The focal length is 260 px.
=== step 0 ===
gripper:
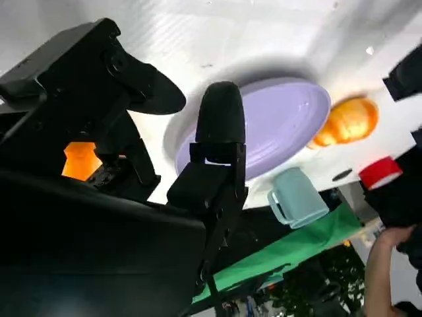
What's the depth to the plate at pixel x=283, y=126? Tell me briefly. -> 34.4 cm from the camera.
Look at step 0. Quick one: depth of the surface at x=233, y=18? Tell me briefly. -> 18.8 cm from the camera.
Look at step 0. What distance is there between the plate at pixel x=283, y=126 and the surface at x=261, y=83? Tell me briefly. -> I'd say 12.8 cm.
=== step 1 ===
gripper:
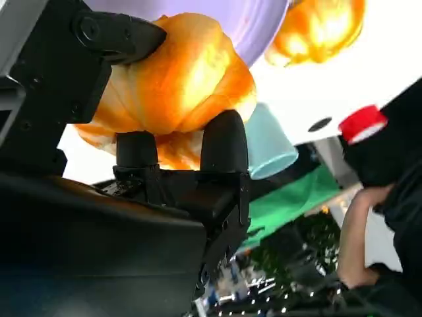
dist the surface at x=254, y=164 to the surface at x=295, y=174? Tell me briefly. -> I'd say 69.5 cm.
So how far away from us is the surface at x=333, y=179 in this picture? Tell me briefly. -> 105.2 cm or so.
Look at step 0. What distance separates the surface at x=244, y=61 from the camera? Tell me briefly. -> Around 22.8 cm.
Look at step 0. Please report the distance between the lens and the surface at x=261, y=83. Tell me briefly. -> Roughly 22.9 cm from the viewpoint.
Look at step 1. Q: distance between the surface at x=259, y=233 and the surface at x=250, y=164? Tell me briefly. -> They're about 91.1 cm apart.
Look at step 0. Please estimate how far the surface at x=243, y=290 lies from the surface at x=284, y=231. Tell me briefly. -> Roughly 47.0 cm in a straight line.
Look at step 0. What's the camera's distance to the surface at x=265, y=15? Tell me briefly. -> Depth: 19.7 cm.
